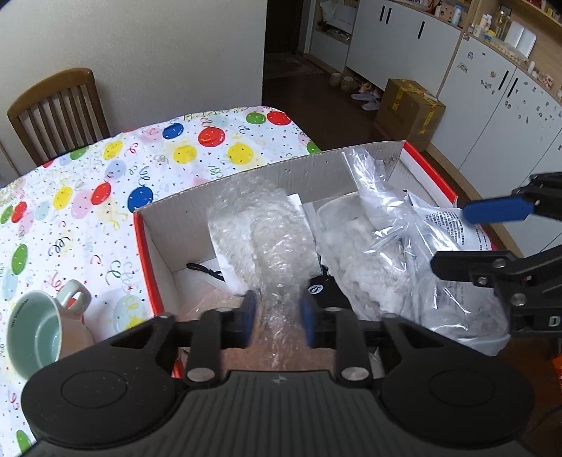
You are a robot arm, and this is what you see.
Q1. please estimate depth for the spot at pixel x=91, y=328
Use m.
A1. 0.220 meters

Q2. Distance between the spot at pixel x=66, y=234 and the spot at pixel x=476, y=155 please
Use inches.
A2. 77.2 inches

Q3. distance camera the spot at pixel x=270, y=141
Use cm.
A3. 39.8 centimeters

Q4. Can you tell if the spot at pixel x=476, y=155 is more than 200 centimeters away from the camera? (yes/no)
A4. no

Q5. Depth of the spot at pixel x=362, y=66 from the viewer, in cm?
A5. 189.2 centimeters

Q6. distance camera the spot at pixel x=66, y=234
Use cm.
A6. 27.7 centimeters

